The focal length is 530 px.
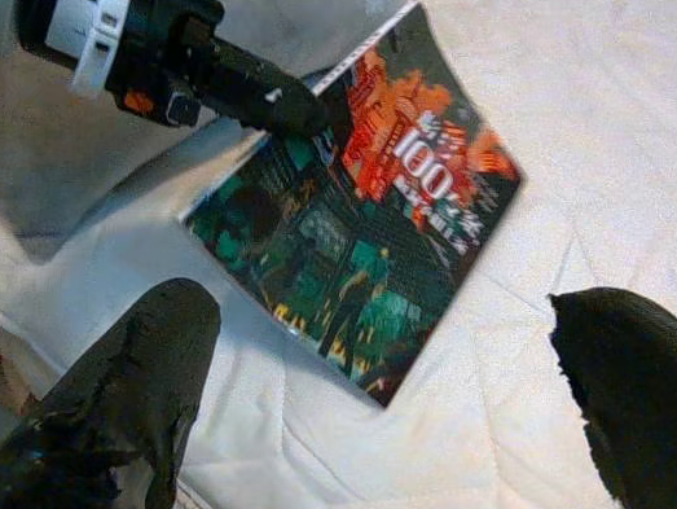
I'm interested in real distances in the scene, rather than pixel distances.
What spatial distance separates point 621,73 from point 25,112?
517mm

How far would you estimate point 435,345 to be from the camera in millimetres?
310

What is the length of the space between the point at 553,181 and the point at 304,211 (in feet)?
0.71

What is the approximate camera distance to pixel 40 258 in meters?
0.38

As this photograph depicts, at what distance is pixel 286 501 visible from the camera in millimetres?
279

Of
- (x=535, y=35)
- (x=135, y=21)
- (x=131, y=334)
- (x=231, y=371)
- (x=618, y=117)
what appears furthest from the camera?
(x=535, y=35)

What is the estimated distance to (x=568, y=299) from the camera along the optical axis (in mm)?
96

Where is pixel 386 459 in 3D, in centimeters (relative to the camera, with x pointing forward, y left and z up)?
(27.2, -2.5, -10.7)

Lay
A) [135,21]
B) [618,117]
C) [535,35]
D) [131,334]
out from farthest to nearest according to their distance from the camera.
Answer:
[535,35]
[618,117]
[135,21]
[131,334]

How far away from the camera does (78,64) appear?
212mm

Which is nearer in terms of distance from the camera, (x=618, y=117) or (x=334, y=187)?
(x=334, y=187)

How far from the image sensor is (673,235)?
0.36 metres

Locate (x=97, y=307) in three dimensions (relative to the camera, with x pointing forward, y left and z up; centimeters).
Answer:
(35.8, 16.2, -3.6)

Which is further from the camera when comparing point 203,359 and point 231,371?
point 231,371

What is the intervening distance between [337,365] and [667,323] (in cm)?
22.5

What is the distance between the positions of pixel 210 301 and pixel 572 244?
1.046 ft

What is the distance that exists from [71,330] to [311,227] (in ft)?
0.62

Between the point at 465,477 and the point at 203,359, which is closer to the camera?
the point at 203,359

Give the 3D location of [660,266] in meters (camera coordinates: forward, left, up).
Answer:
(0.344, -0.215, -0.008)

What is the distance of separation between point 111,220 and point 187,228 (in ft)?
0.54

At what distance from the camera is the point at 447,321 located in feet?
1.05

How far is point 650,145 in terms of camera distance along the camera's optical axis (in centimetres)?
43.4

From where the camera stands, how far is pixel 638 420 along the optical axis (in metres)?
0.08
